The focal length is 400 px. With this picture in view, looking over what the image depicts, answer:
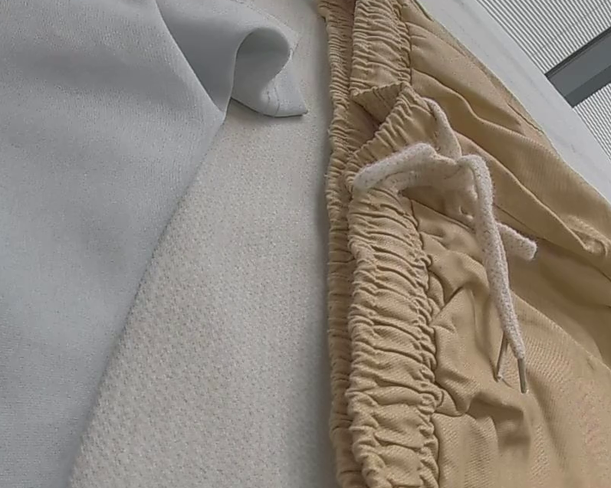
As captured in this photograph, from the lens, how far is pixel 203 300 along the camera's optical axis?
0.323 ft

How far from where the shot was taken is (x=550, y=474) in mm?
131

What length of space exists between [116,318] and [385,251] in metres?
0.076

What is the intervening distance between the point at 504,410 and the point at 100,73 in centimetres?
14.9

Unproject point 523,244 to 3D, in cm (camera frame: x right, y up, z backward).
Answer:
(9.2, 0.3, -15.4)

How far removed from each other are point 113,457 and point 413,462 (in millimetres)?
65

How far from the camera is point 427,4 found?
1.311ft

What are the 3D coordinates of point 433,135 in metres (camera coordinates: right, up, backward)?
(0.046, 0.042, -0.145)

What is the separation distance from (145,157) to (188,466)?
7.2 cm

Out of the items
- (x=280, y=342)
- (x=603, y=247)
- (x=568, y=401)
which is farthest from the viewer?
(x=603, y=247)

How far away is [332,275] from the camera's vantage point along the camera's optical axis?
11.9 cm

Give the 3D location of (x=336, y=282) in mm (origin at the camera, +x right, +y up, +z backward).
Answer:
(9, -11, -117)

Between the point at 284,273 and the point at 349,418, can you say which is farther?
the point at 284,273

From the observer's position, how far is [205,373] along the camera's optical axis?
0.088 m

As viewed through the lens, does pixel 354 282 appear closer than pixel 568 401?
Yes

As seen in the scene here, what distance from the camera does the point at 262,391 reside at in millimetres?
93

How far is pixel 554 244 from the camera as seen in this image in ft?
0.602

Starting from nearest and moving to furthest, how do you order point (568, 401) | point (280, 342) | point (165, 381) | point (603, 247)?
point (165, 381)
point (280, 342)
point (568, 401)
point (603, 247)

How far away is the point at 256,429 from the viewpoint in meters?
0.086

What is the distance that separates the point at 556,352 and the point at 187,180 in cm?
18.6

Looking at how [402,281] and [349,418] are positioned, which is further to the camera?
[402,281]

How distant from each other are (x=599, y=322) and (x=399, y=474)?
0.725 feet

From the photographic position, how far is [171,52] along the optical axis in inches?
4.19
